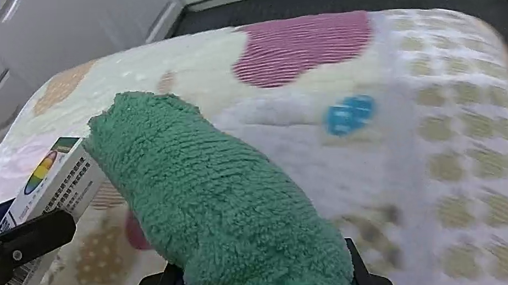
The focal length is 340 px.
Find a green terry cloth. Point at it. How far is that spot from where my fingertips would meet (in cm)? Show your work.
Where the fingertips would meet: at (261, 255), depth ≈ 12.9 cm
Green terry cloth: at (222, 227), depth ≈ 8.4 cm
Forward = object depth − fingertip depth = 8.4 − 12.9 = -4.5 cm
Right of the fingertips ≈ -1.0 cm
Down from the fingertips ≈ -2.0 cm
Straight-line distance = √(forward² + right² + down²) = √((-4.5)² + (-1.0)² + (-2.0)²) = 5.0 cm
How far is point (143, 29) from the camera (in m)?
1.231
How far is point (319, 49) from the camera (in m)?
0.244
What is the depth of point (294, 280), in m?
0.082
